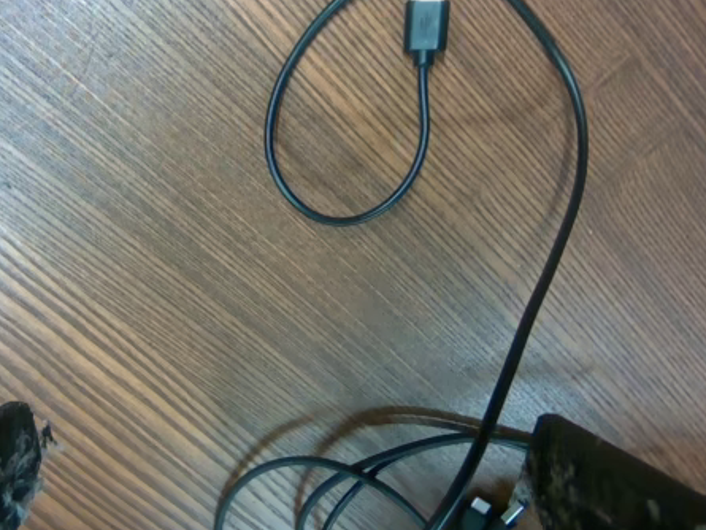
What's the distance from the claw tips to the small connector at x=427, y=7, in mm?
158

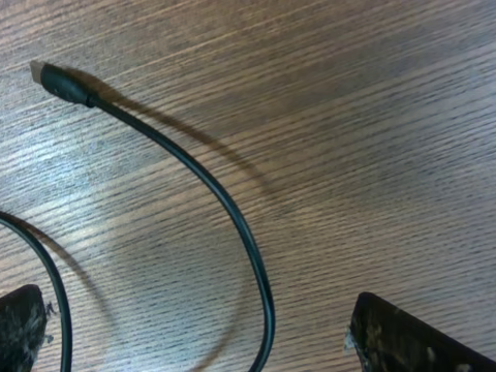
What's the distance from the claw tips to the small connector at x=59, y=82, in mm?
89

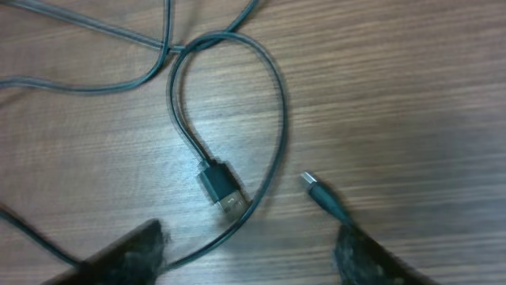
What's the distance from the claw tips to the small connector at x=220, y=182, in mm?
41

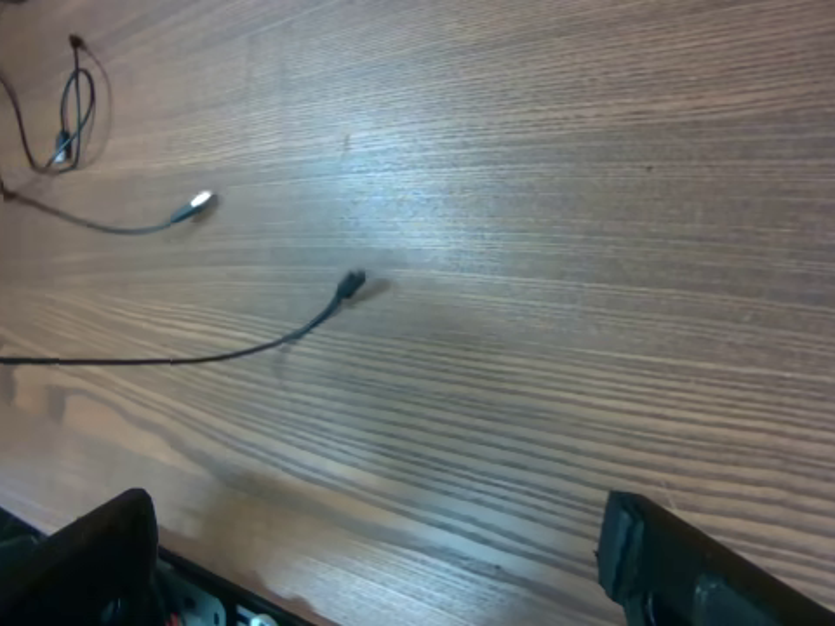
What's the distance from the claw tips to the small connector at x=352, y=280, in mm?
304

